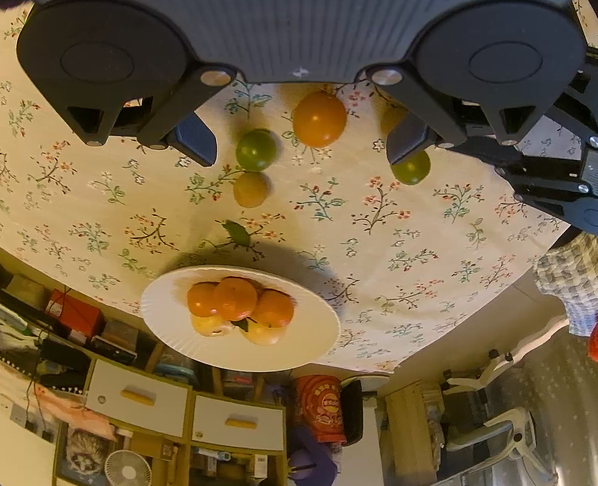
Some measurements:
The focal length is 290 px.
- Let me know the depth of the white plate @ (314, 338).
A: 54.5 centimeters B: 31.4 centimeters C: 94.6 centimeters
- B: 31.4 centimeters
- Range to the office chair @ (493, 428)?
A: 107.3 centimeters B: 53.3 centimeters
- A: 107.3 centimeters
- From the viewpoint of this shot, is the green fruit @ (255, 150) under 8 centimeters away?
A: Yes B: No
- B: No
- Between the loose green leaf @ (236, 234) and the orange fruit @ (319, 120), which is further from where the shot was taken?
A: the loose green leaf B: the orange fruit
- A: the loose green leaf
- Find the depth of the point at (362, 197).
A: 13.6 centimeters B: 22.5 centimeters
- B: 22.5 centimeters
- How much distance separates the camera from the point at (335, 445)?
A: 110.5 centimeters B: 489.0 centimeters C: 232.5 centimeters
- A: 110.5 centimeters
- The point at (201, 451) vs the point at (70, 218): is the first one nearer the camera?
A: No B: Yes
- A: No
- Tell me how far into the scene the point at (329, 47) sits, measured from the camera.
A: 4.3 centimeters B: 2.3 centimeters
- A: 4.3 centimeters
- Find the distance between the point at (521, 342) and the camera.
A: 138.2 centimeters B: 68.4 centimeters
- A: 138.2 centimeters
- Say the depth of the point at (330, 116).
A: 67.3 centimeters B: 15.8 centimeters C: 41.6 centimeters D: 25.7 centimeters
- B: 15.8 centimeters
